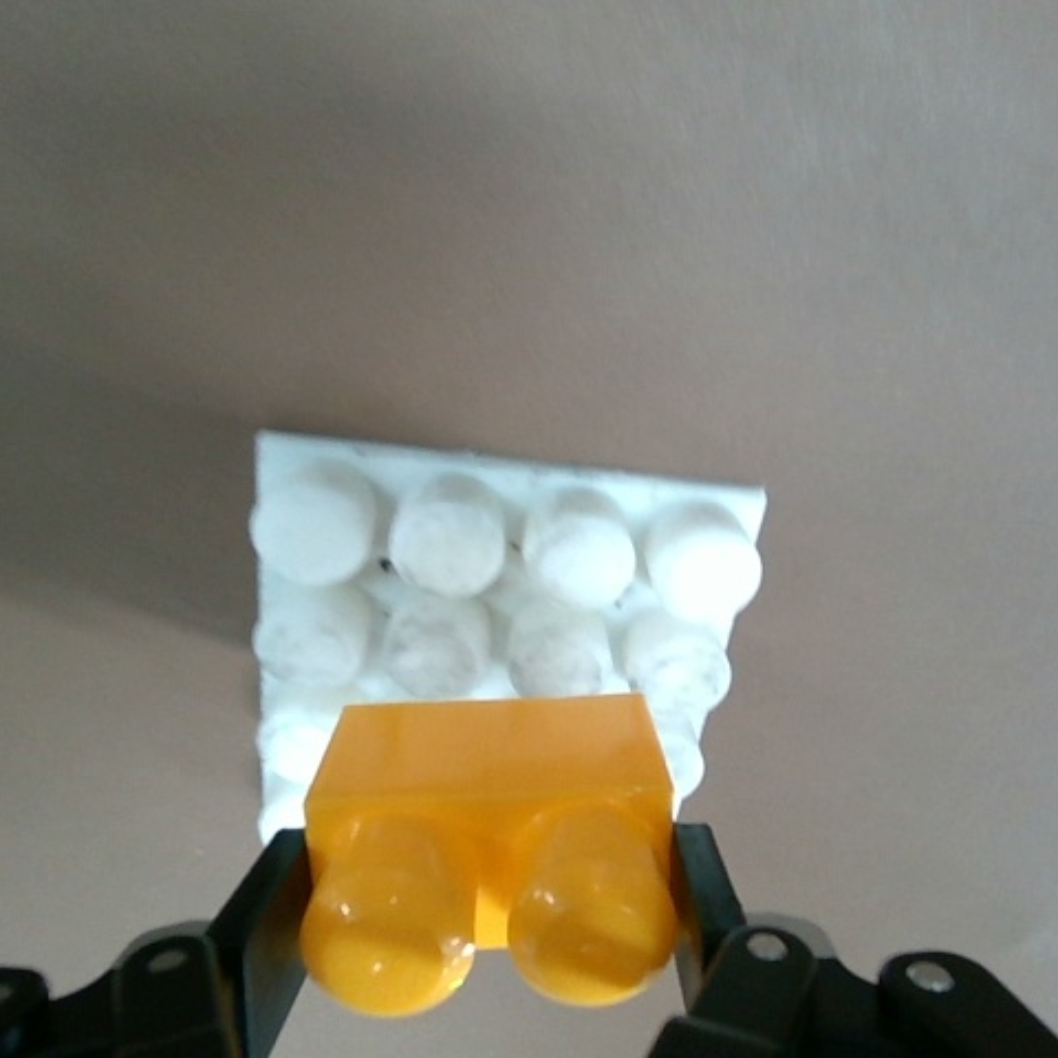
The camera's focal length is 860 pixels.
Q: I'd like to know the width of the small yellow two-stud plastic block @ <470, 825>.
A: Approximately 63mm.
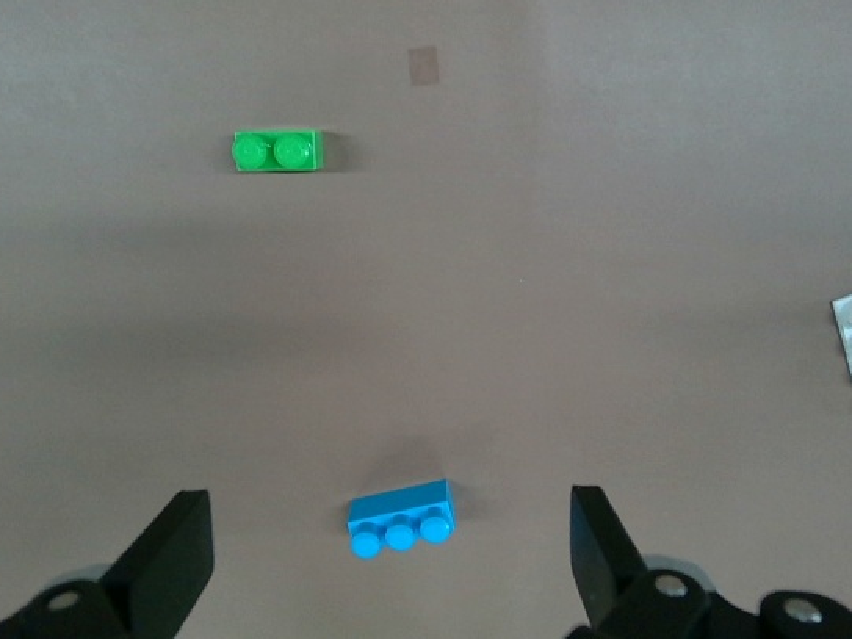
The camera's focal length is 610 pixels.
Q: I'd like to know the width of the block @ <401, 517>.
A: Approximately 52mm.
